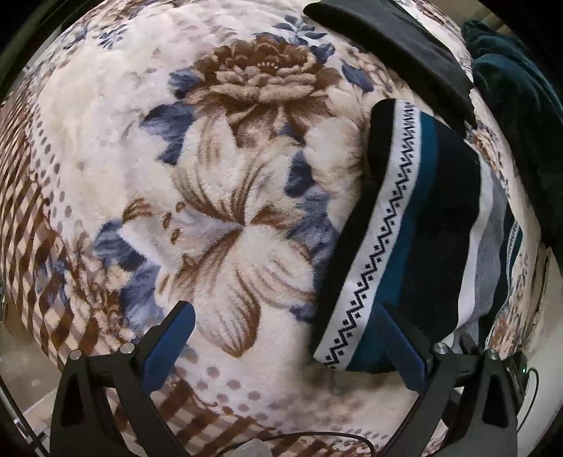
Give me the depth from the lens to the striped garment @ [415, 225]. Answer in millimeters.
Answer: 132 millimetres.
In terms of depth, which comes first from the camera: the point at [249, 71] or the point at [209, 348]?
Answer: The point at [209, 348].
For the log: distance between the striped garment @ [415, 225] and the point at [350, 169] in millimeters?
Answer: 71 millimetres.
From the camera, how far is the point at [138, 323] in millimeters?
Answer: 123 millimetres.
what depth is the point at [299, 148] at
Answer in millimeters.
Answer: 161 millimetres.
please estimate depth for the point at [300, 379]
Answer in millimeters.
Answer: 144 millimetres.
